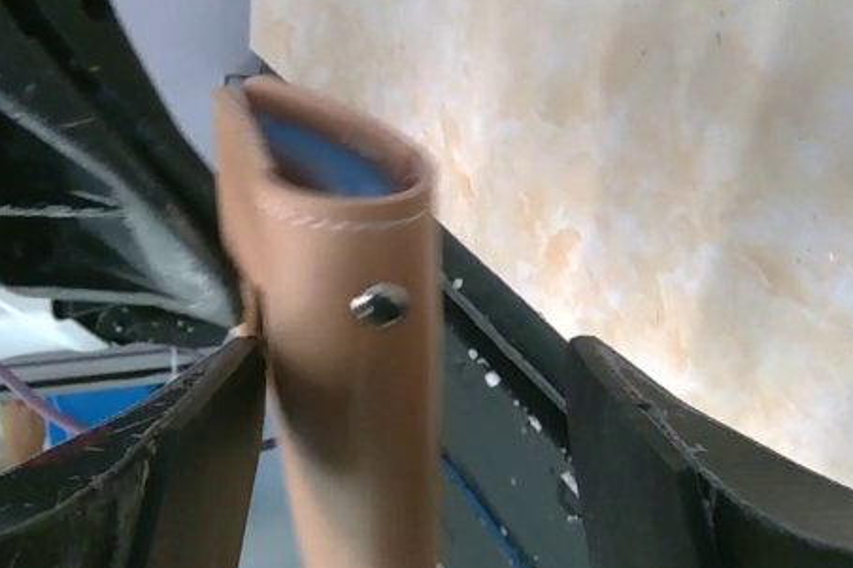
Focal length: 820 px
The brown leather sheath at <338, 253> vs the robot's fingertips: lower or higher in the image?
higher
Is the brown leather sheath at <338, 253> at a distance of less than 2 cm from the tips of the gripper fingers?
no
